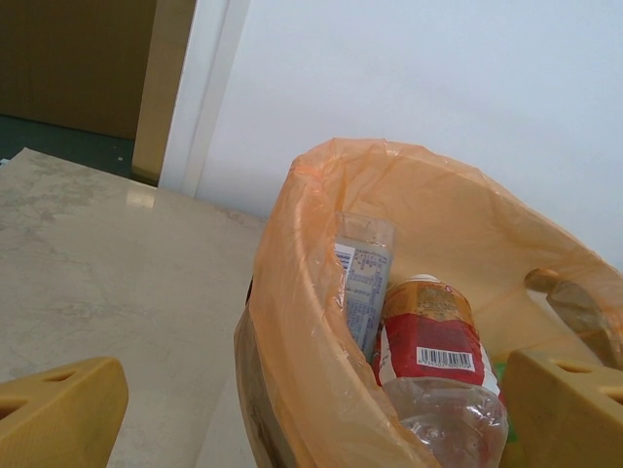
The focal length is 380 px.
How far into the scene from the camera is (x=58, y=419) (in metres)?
0.071

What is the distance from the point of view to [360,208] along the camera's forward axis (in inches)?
11.17

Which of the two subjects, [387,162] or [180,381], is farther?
[180,381]

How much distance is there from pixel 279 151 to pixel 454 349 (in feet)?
1.604

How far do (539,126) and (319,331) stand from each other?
2.067 feet

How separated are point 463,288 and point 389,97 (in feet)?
1.125

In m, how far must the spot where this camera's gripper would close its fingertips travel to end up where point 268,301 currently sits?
0.059

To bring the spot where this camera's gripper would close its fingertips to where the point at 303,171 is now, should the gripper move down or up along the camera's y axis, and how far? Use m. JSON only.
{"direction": "up", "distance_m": 0.062}

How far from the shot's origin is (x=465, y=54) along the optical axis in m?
0.529

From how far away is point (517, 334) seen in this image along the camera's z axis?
30.2cm

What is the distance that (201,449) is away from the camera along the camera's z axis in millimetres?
351

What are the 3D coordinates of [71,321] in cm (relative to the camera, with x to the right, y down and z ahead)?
(-24.7, 9.4, 39.4)

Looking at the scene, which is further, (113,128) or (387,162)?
(113,128)

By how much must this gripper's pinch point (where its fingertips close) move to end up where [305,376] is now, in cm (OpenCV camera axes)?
(-0.2, 1.0, 2.3)

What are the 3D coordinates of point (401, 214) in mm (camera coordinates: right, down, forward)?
(75, -13, 305)

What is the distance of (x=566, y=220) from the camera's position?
70.5cm

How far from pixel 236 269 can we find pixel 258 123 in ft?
0.746

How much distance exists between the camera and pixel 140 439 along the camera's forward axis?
1.109 feet

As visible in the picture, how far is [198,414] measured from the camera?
0.374m

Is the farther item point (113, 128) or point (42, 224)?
point (113, 128)

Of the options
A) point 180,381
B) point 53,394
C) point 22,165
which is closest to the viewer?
point 53,394

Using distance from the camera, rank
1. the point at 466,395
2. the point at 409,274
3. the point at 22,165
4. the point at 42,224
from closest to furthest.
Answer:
the point at 466,395, the point at 409,274, the point at 42,224, the point at 22,165

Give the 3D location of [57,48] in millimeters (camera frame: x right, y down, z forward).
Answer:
(-1124, -824, 1689)

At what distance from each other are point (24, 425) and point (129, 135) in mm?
2171

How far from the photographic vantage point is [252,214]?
27.04 inches

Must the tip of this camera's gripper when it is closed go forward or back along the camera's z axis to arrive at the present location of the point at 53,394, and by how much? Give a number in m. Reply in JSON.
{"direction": "back", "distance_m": 0.022}

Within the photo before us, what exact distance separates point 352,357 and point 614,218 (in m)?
0.819
